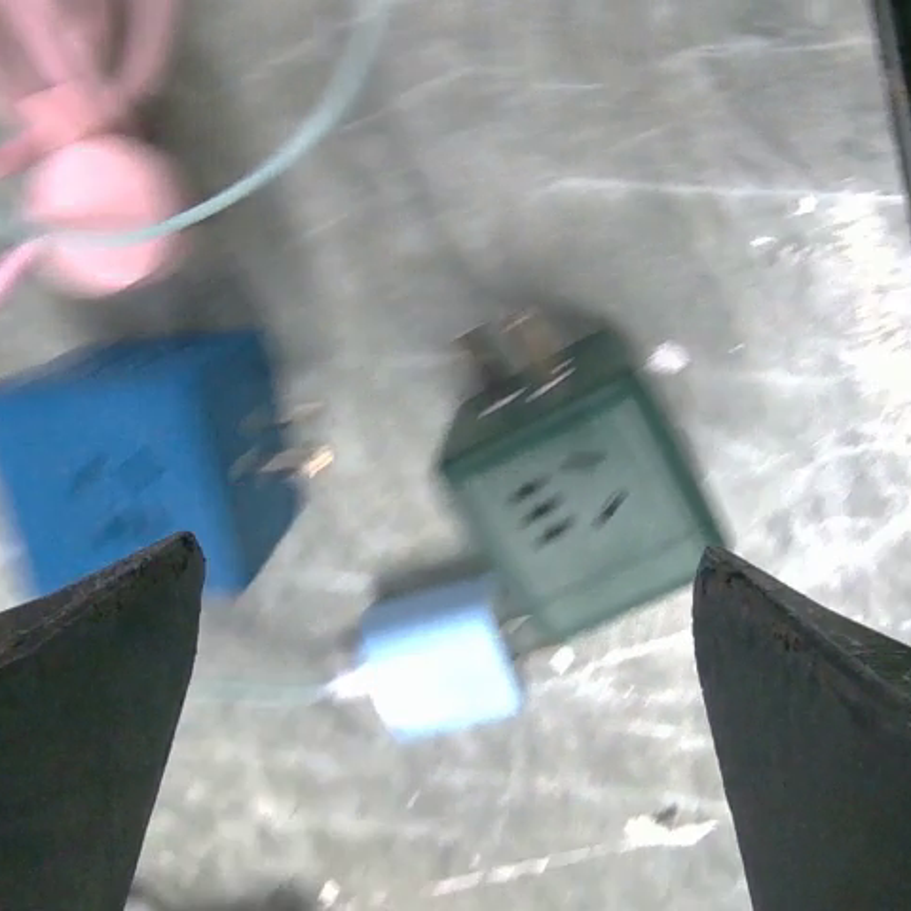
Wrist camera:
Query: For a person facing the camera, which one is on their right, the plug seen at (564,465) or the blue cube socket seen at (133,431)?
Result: The blue cube socket.
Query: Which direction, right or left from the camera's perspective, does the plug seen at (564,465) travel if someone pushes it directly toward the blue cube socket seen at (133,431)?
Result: Left.
